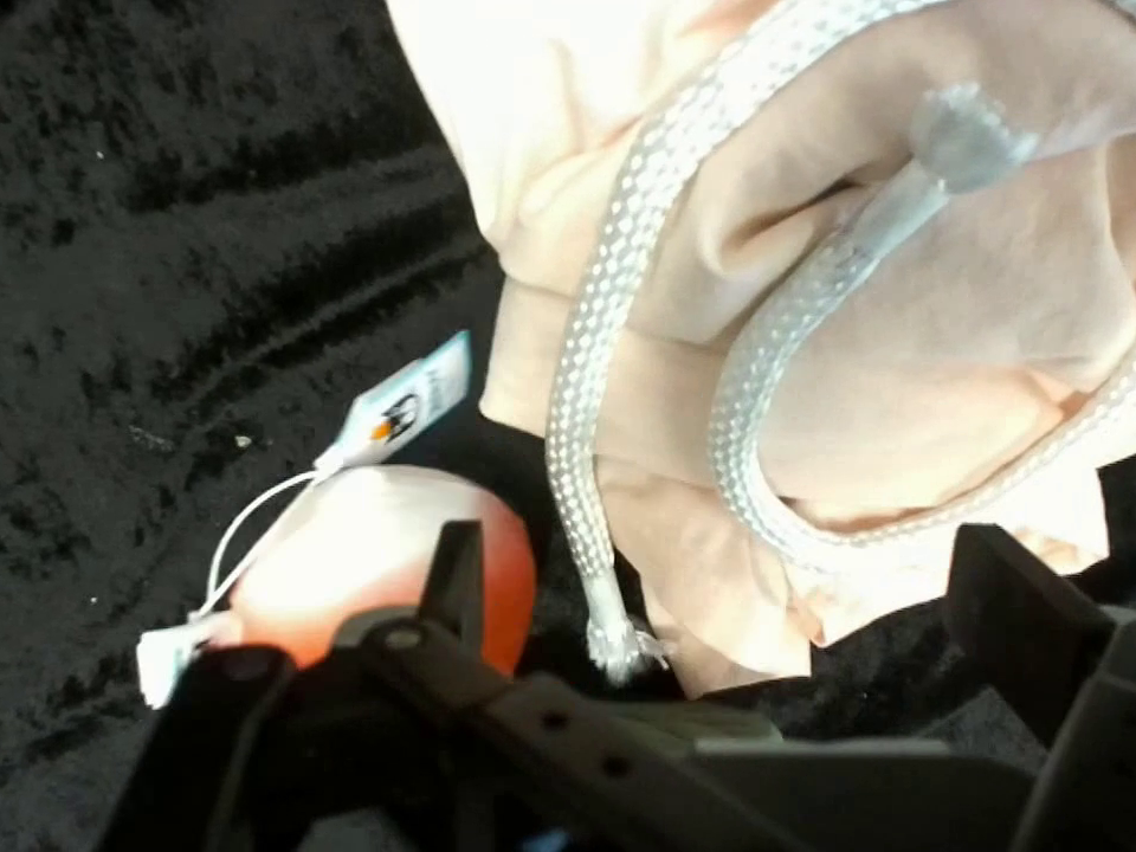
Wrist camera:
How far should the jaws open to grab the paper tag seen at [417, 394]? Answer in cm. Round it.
Something like 2 cm.
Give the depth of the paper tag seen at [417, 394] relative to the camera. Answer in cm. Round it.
I'd say 27 cm.
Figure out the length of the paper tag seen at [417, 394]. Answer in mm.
60 mm or so.
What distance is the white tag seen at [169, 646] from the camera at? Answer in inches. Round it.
About 9 in from the camera.
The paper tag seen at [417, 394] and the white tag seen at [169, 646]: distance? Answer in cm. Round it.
Around 10 cm, point to point.
